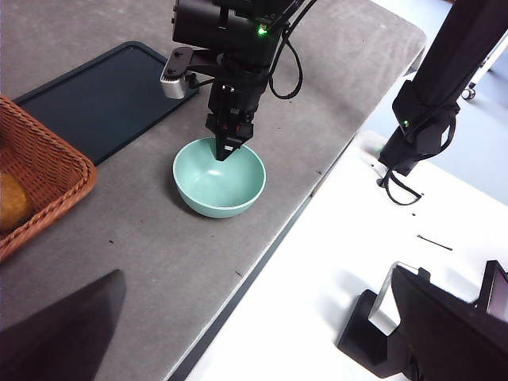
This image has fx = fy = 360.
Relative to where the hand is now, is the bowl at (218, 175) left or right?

left

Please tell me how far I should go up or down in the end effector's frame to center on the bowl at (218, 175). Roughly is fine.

down by 9 cm

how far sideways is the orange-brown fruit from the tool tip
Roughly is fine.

left by 26 cm

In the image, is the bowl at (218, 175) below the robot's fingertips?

no

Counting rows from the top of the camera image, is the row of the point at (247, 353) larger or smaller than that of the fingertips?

larger

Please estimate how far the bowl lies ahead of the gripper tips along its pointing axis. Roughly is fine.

around 39 cm

